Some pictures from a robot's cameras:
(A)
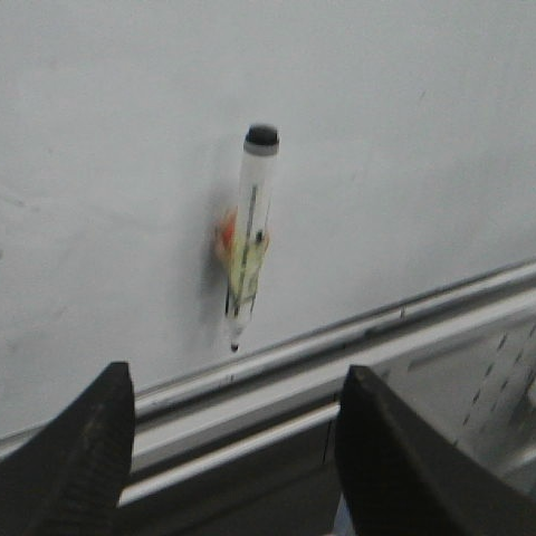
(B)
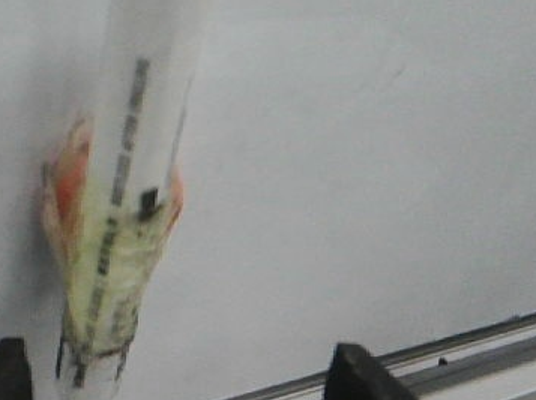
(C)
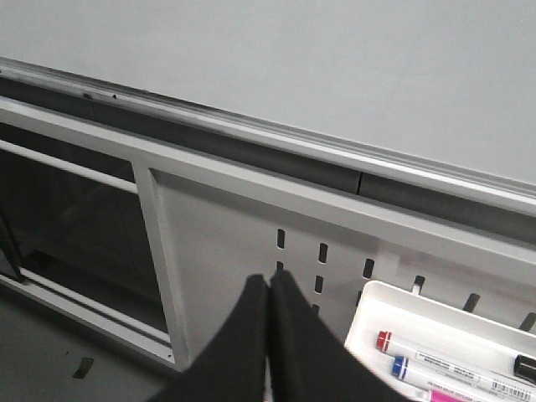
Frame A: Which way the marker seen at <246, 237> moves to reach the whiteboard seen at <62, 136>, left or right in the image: left.
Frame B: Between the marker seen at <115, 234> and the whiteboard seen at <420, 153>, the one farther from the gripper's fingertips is the whiteboard.
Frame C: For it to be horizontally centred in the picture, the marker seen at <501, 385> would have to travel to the left.
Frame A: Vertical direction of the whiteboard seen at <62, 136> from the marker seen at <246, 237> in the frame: up
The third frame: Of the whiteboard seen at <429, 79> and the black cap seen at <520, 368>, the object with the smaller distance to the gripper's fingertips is the whiteboard.
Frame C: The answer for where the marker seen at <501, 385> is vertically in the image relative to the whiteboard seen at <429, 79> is down.
